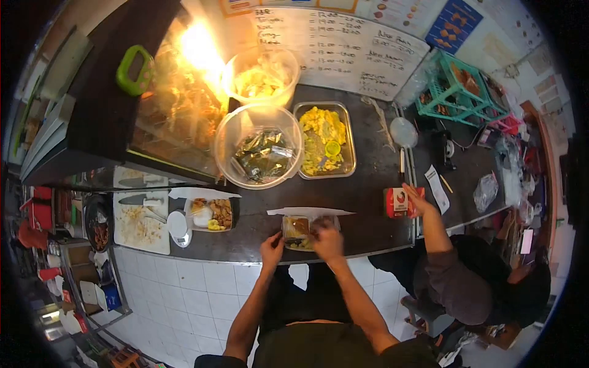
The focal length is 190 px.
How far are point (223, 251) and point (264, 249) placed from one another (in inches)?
8.46

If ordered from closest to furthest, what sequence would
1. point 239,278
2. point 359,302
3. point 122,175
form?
point 359,302 < point 122,175 < point 239,278

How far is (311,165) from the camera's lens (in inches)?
27.20

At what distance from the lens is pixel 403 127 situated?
0.685 metres

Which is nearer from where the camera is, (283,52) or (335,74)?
(283,52)

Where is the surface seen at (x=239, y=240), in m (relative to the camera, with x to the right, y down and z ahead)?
(-0.197, 0.223, 0.678)

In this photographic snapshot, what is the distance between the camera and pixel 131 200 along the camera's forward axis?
65.6 cm

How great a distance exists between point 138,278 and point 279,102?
2.086 meters

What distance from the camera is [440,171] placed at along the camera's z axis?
0.697 meters

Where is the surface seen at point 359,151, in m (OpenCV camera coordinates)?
(0.271, -0.121, 0.720)

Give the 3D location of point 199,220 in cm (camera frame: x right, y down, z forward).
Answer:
(-34.1, 14.3, 63.4)

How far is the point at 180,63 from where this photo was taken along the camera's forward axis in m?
0.326

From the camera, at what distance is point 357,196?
69.1 cm

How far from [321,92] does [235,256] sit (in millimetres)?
771

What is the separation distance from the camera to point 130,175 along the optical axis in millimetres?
649

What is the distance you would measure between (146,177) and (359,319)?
94.3 cm

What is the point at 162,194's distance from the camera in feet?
2.233

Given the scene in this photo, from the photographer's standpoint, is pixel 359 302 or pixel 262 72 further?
pixel 262 72

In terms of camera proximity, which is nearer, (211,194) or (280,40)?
(280,40)

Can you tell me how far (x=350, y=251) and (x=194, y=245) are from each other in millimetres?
617

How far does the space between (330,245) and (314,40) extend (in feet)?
2.137

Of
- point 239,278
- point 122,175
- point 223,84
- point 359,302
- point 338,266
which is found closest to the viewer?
point 359,302

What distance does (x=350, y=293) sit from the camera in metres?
0.410
